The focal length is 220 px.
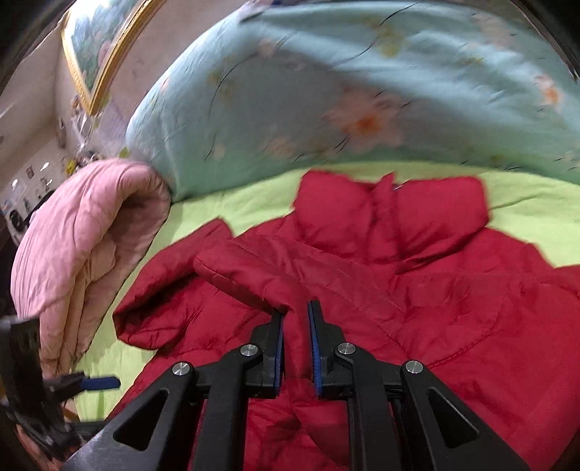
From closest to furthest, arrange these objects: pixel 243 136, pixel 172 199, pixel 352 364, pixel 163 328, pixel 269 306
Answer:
pixel 352 364, pixel 269 306, pixel 163 328, pixel 243 136, pixel 172 199

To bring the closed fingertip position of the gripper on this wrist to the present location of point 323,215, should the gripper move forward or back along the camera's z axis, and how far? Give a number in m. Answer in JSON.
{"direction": "forward", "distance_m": 0.130}

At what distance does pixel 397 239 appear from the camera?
209 millimetres

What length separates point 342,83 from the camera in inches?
8.78

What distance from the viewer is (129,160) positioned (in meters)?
0.475

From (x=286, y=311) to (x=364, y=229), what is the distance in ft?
0.551

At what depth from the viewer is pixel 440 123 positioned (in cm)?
20.4

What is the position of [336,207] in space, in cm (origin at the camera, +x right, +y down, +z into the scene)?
(5.1, -4.6, 25.7)

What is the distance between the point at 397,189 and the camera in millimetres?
224

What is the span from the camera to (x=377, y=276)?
200mm

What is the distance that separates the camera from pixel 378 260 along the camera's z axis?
21.4cm

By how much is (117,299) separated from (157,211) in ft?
0.899

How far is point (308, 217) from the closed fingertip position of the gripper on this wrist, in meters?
0.156

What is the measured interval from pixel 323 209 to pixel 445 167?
0.616ft

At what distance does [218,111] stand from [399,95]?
0.284 m

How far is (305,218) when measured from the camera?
10.52 inches

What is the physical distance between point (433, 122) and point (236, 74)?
0.936 ft

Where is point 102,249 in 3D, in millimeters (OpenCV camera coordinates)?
(-490, 6, 420)

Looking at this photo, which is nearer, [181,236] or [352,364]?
[352,364]

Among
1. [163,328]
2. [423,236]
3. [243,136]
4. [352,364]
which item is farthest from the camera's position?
[243,136]

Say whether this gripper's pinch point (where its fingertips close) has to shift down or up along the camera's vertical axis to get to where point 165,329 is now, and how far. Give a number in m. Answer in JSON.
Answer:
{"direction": "down", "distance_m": 0.068}

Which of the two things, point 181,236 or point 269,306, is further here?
point 181,236

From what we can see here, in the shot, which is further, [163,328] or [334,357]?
[163,328]

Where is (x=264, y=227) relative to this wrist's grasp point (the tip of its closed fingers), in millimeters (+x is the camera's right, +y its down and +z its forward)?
(-41, -63, 176)

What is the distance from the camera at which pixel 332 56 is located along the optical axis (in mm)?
200

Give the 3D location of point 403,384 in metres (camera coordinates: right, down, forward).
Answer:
(0.037, 0.046, 0.058)

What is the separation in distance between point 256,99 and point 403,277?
0.311 metres
